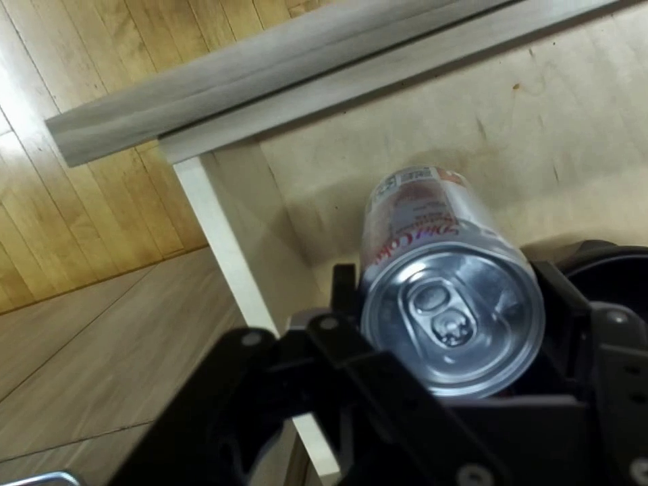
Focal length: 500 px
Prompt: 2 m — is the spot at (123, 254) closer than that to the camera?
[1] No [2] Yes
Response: [2]

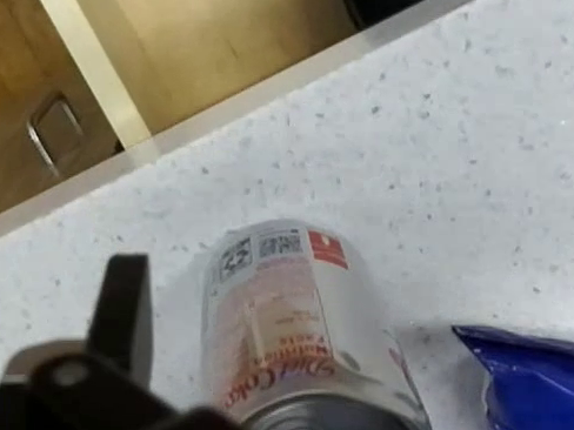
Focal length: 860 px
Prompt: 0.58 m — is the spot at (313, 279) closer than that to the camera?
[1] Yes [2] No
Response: [1]

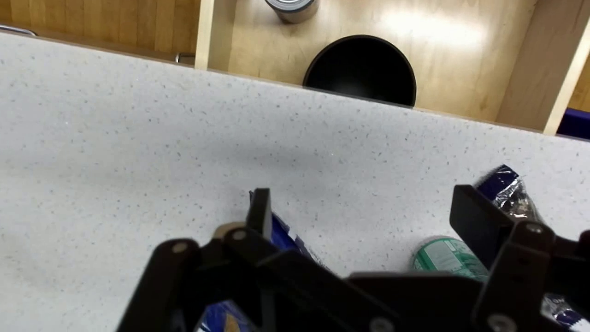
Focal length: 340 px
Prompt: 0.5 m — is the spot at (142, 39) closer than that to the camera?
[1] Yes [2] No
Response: [2]

